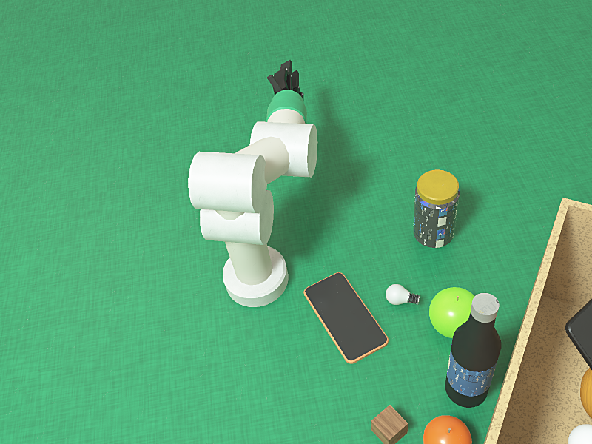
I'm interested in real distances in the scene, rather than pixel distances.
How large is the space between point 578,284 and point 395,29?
0.782m

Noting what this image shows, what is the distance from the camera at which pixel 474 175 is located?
114.9 centimetres

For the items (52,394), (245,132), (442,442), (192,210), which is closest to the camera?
(442,442)

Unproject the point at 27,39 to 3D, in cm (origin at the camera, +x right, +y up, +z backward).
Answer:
(-68.7, 46.7, -160.7)

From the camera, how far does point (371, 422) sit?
856 mm

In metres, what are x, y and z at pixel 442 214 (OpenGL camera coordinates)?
(0.230, 0.011, -0.985)

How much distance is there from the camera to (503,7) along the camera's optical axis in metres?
1.459

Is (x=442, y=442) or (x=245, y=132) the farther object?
(x=245, y=132)

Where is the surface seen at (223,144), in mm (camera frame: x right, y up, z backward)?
(-147, 158, -1278)

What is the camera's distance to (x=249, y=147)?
2.947 feet

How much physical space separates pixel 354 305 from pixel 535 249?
315 millimetres

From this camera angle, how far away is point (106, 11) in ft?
5.406

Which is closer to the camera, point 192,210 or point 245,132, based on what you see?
point 192,210

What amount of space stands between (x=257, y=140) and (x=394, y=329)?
1.178 feet

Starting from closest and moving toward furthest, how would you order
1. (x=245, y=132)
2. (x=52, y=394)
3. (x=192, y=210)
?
(x=52, y=394) < (x=192, y=210) < (x=245, y=132)

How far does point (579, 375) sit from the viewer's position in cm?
89.1

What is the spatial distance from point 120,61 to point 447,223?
35.84 inches

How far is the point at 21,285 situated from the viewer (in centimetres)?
111.2

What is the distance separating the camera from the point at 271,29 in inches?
59.52

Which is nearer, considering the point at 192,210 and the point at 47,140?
the point at 192,210

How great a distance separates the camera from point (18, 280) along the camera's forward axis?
3.674ft

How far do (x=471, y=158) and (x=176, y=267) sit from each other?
1.897 feet

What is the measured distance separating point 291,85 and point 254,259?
0.325m
